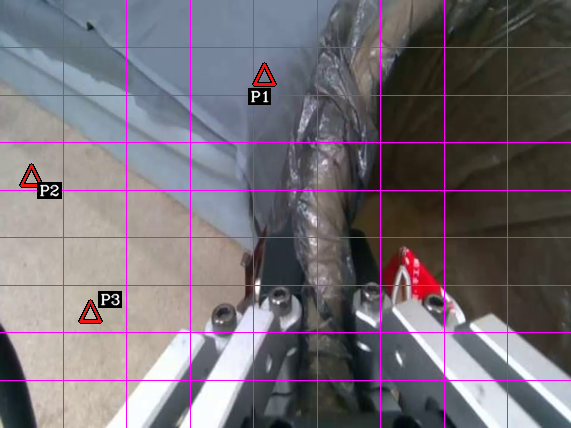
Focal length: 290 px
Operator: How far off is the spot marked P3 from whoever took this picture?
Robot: 0.572 m.
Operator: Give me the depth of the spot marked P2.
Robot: 0.726 m.
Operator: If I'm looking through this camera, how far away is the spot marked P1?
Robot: 0.376 m.
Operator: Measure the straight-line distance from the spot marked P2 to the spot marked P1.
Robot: 0.714 m.
